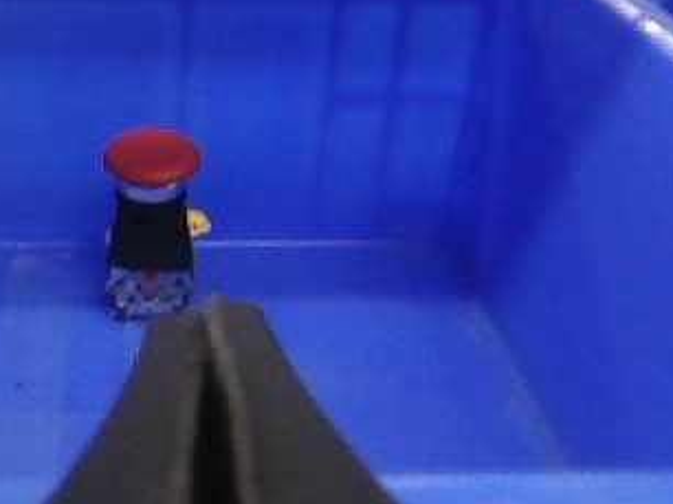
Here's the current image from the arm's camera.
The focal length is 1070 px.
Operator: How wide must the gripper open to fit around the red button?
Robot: 4 cm
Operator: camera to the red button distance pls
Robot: 41 cm
